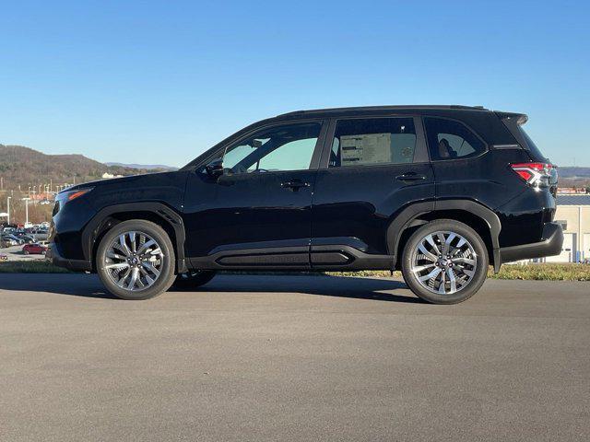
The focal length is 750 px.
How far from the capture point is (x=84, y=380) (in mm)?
4383

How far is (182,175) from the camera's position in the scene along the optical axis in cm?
762

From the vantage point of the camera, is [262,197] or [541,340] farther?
[262,197]

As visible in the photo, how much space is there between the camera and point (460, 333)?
5.63m

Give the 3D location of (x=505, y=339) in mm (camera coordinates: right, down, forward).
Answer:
(1530, 860, 5426)

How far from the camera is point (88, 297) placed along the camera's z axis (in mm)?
7828

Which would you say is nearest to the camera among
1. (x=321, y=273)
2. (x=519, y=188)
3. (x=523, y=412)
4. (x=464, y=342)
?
(x=523, y=412)

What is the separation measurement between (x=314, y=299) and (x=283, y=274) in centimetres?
263

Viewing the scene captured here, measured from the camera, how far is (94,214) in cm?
771

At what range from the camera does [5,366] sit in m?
4.76

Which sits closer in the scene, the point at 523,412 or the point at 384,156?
the point at 523,412

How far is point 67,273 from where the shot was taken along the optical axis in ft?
34.7

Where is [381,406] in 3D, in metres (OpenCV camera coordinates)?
(0.44, 0.95, 3.81)

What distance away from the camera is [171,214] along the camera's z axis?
296 inches

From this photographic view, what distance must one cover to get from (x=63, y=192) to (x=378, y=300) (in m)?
3.51

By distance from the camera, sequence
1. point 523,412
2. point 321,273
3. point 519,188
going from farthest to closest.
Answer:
point 321,273
point 519,188
point 523,412

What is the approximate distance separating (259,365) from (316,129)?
3.40 metres

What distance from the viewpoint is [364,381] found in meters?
4.29

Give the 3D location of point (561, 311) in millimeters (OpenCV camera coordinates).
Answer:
(2354, 801, 6590)

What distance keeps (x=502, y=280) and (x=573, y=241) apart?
168 feet

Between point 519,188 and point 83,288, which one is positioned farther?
point 83,288

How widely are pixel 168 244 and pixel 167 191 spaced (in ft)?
1.80

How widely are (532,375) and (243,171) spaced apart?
391 centimetres
